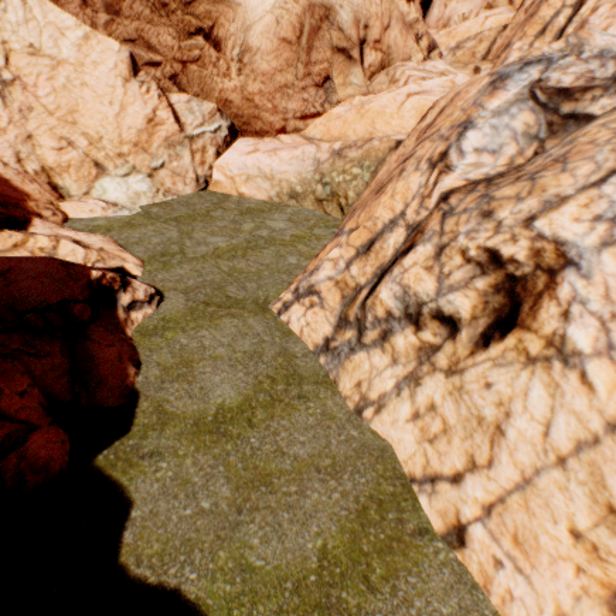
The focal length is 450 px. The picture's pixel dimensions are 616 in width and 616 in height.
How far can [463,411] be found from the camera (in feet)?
24.4

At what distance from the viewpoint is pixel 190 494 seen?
7102mm

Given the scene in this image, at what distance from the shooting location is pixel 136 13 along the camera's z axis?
1663 cm

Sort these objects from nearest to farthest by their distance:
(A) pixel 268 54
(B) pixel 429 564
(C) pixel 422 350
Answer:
(B) pixel 429 564 < (C) pixel 422 350 < (A) pixel 268 54

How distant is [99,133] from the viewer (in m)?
16.5

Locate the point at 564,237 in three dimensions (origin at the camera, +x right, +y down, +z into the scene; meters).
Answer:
(3.45, -1.01, 6.47)

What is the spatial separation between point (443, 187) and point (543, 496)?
5120mm

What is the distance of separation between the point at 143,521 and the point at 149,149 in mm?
14893

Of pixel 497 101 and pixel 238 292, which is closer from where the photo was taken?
pixel 497 101

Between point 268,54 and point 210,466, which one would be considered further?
point 268,54

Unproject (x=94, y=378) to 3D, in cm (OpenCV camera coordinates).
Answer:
(-406, 131, 843)

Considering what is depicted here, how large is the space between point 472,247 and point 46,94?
1700 cm

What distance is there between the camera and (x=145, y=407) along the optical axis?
27.4 feet

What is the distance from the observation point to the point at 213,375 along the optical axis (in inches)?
367

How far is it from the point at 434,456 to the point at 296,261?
7.98 m

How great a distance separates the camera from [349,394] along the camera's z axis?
9423 millimetres

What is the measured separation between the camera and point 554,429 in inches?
248

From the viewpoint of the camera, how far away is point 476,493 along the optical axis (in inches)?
282

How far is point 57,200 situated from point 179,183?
16.0 ft

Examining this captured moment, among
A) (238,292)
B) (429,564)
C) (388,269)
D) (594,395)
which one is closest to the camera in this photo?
(594,395)

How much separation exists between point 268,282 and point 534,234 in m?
7.65

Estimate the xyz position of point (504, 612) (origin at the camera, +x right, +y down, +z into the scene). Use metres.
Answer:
(2.45, 3.80, 6.61)

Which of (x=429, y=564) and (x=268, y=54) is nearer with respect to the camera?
(x=429, y=564)
